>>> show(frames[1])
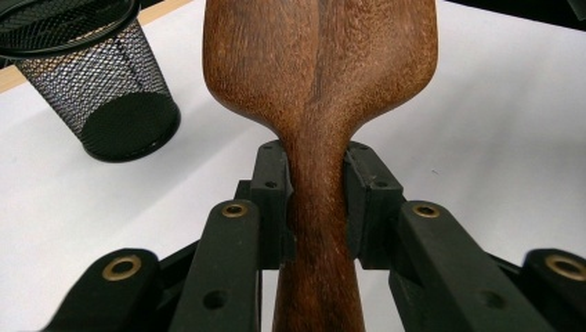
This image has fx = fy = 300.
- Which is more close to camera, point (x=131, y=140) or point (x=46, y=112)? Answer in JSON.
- {"result": "point (x=131, y=140)"}
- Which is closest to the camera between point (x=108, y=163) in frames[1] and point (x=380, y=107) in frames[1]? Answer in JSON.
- {"result": "point (x=380, y=107) in frames[1]"}
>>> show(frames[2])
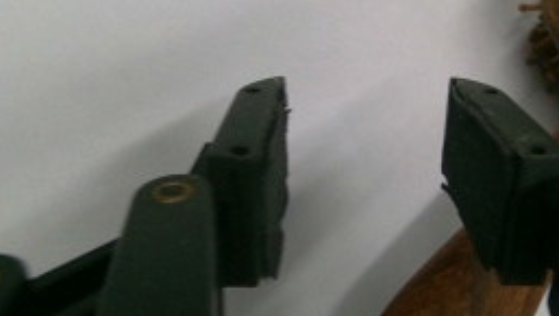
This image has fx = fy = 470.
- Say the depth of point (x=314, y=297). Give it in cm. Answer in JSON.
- {"result_cm": 12.3}
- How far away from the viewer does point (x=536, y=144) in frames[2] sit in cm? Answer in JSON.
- {"result_cm": 7.5}
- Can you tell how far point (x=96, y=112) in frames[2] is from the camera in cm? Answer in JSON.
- {"result_cm": 12.3}
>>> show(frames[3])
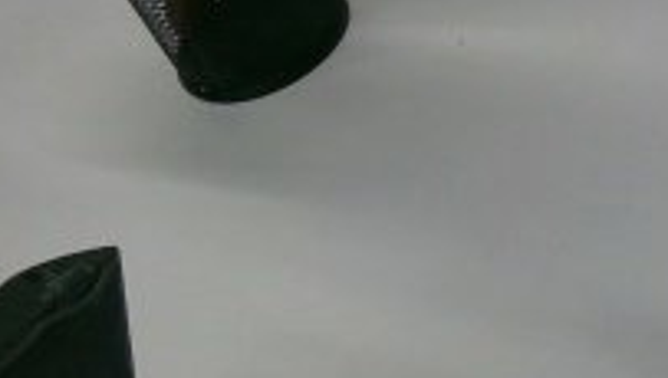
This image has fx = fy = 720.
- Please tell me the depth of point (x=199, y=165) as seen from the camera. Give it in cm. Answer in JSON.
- {"result_cm": 28.9}
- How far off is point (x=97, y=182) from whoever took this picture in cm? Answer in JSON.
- {"result_cm": 30.6}
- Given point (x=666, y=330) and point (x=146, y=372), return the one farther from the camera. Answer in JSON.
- {"result": "point (x=146, y=372)"}
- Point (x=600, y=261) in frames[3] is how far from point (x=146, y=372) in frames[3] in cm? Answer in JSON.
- {"result_cm": 14.3}
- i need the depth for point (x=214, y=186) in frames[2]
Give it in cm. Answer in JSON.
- {"result_cm": 7.7}
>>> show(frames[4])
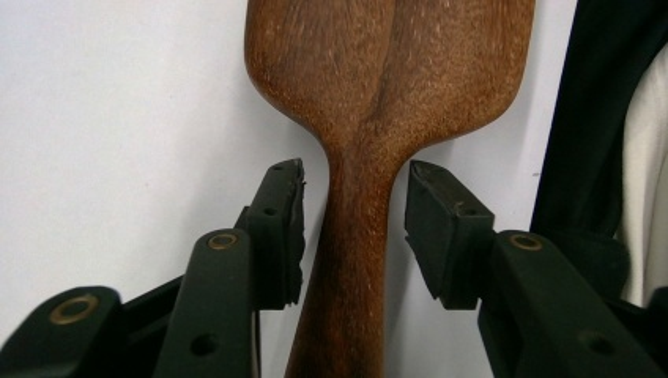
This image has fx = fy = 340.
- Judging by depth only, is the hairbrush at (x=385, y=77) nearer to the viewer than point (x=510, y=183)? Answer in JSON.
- {"result": true}
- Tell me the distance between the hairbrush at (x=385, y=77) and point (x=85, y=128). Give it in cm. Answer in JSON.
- {"result_cm": 12.1}
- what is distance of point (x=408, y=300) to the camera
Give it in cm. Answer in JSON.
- {"result_cm": 11.5}
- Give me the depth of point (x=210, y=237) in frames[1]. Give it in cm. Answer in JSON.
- {"result_cm": 6.3}
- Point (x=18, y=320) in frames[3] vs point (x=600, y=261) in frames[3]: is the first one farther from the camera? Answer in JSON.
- {"result": false}
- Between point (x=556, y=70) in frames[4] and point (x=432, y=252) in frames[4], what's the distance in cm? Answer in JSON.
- {"result_cm": 9.8}
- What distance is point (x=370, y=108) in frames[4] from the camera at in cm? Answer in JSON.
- {"result_cm": 9.1}
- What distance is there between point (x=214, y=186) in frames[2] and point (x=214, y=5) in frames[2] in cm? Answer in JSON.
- {"result_cm": 8.2}
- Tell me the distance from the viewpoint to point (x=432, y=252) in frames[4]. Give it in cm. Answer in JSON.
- {"result_cm": 8.6}
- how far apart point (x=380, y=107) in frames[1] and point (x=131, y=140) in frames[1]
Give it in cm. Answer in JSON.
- {"result_cm": 20.7}
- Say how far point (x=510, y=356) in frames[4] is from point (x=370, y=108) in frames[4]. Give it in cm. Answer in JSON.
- {"result_cm": 6.4}
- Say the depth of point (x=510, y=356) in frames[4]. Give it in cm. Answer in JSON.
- {"result_cm": 6.5}
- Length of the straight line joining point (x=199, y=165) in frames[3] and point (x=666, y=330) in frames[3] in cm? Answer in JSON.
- {"result_cm": 18.5}
